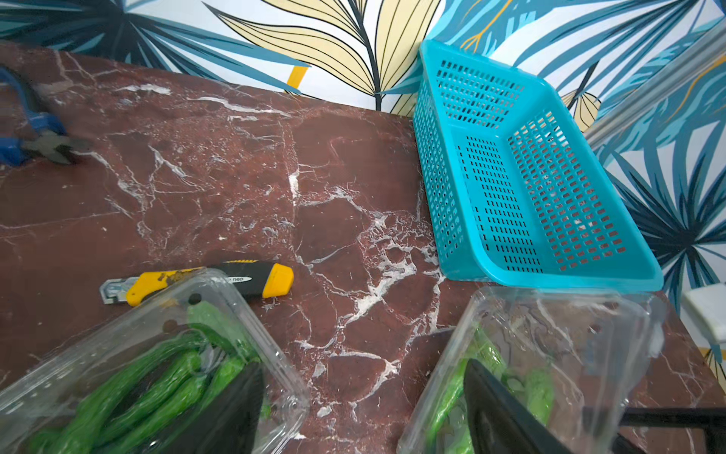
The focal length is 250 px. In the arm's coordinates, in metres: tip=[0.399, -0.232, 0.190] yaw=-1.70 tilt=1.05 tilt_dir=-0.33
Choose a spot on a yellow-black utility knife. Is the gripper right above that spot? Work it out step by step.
Yellow-black utility knife: at (263, 279)
Where the gripper would land: (300, 382)
Offset right in the picture ≈ -0.048 m
Offset up in the picture ≈ 0.080 m
Picture right, in the arm's axes = (cos(yaw), sin(yaw)) = (cos(-1.70), sin(-1.70)) = (-0.129, -0.992)
Picture up, in the arm's axes = (-sin(yaw), cos(yaw)) = (0.992, -0.129)
Move = offset right × picture right + offset up × picture up = -0.048 × (-0.129, -0.992) + 0.080 × (0.992, -0.129) = (0.086, 0.037) m
Target = tip + move = (0.399, -0.232) + (0.086, 0.037) = (0.485, -0.195) m
Distance to move = √(0.086² + 0.037²) = 0.094 m
Lined up (within 0.02 m)? 0.094 ≥ 0.02, so no
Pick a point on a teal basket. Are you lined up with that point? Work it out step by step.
Teal basket: at (533, 223)
Where the gripper would land: (300, 382)
Offset right in the picture ≈ 0.350 m
Offset up in the picture ≈ 0.215 m
Picture right, in the arm's axes = (cos(yaw), sin(yaw)) = (cos(-1.70), sin(-1.70)) = (-0.129, -0.992)
Picture up, in the arm's axes = (-sin(yaw), cos(yaw)) = (0.992, -0.129)
Move = offset right × picture right + offset up × picture up = 0.350 × (-0.129, -0.992) + 0.215 × (0.992, -0.129) = (0.168, -0.375) m
Target = tip + move = (0.399, -0.232) + (0.168, -0.375) = (0.567, -0.607) m
Distance to move = √(0.168² + (-0.375)²) = 0.411 m
Lined up (within 0.02 m)? 0.411 ≥ 0.02, so no
